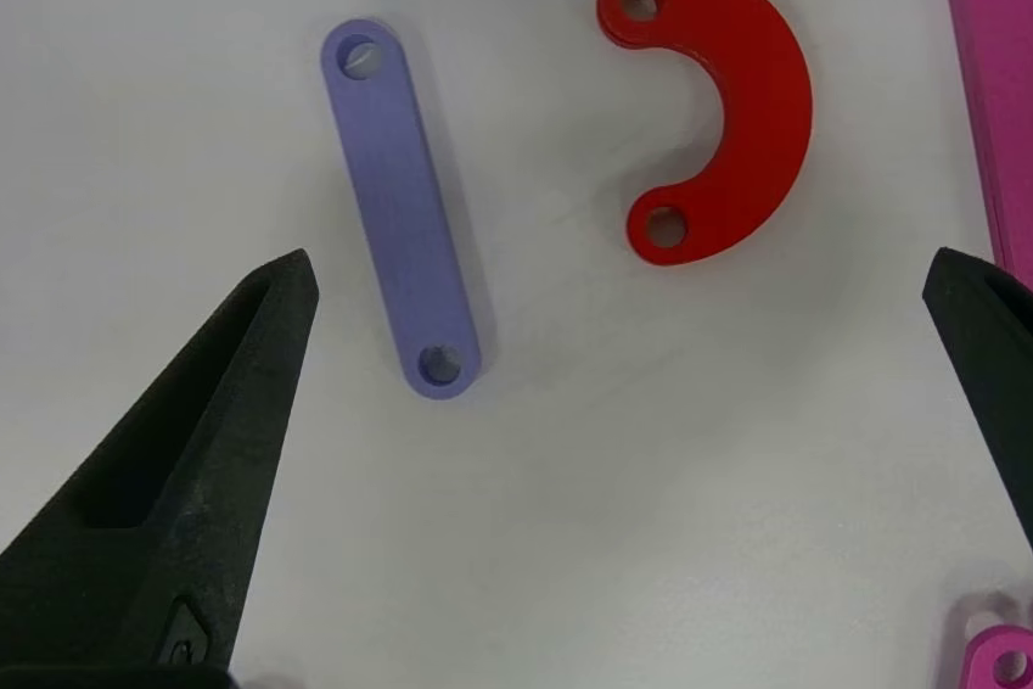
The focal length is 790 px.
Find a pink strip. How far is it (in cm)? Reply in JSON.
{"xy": [1016, 23], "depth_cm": 17.3}
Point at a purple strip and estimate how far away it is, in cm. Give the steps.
Pixel: (366, 78)
Edge pixels: (362, 218), (441, 198)
Apparent size = √((441 - 362)² + (218 - 198)²) = 81 px
True size ≈ 1.9 cm
Distance from the camera = focal length · true size / apparent size = 790 · 1.9 / 81 = 18.5 cm
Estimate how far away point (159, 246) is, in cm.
18.9
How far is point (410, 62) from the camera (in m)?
0.184
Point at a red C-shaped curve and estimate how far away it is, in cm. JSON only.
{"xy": [713, 23], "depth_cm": 17.5}
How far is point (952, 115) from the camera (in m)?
0.181
